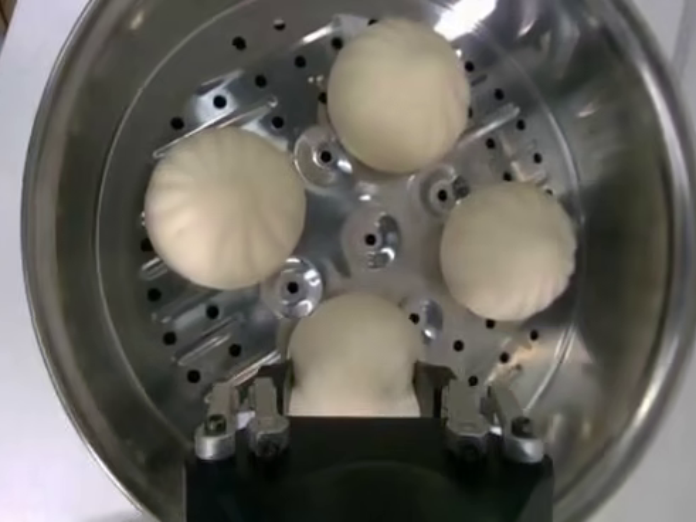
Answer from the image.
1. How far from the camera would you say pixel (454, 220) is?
From the look of it, pixel (454, 220) is 9.9 inches from the camera.
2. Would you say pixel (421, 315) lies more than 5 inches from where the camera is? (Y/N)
Y
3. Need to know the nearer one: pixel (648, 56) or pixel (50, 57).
Of the two, pixel (648, 56) and pixel (50, 57), the one nearest the camera is pixel (648, 56).
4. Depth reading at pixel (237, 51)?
The camera is separated from pixel (237, 51) by 9.5 inches.
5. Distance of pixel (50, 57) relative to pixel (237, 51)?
Straight-line distance, pixel (237, 51) to pixel (50, 57): 8.4 inches.
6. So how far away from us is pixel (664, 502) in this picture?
Pixel (664, 502) sits 19.2 inches from the camera.
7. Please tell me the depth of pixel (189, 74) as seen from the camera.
The estimated depth of pixel (189, 74) from the camera is 9.2 inches.
